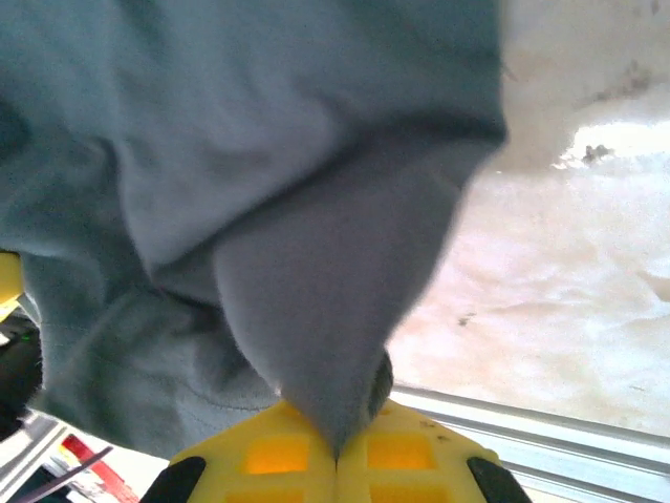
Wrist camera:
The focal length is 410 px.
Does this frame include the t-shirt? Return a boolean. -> true
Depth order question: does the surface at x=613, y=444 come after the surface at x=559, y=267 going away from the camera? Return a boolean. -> true
